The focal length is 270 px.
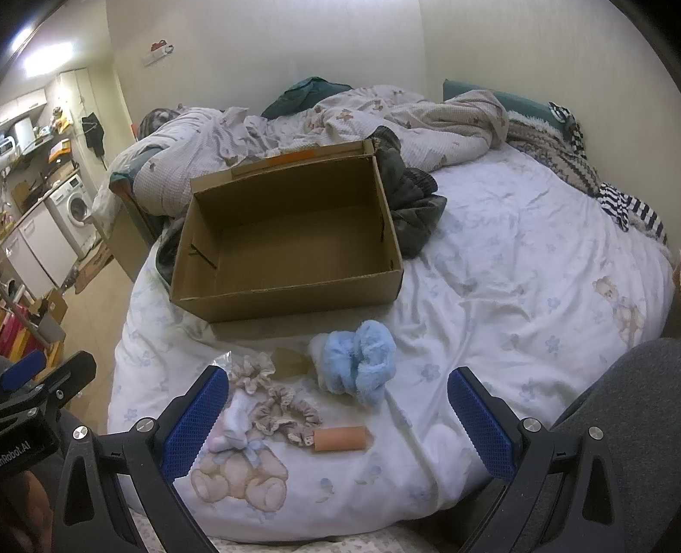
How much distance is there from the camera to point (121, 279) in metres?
1.34

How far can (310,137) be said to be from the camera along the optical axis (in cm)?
70.4

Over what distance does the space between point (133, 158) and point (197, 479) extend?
0.81 metres

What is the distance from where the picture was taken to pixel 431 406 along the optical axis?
242 mm

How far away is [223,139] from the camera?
0.76m

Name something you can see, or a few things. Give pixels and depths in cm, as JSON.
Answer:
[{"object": "camouflage garment", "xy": [411, 211], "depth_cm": 39.5}, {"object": "empty cardboard box", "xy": [290, 297], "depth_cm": 29.9}, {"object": "tan cylinder", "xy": [342, 438], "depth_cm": 22.0}, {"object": "fluffy blue scrunchie", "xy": [361, 362], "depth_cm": 23.9}]

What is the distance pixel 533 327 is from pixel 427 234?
22.2cm

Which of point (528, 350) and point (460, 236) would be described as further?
point (460, 236)

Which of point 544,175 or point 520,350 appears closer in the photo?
point 520,350

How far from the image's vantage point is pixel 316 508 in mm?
180

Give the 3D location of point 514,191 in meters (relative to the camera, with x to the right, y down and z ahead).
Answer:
(0.442, -0.225, 0.548)

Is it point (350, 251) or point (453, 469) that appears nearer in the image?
point (453, 469)

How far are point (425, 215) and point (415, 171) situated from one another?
10.2cm

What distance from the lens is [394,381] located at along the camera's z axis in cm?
27.1

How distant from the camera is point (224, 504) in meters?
0.18

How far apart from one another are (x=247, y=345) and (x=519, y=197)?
656mm

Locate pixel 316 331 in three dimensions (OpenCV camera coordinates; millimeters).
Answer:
(-32, 71, 339)

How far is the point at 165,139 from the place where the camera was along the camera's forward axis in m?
0.69
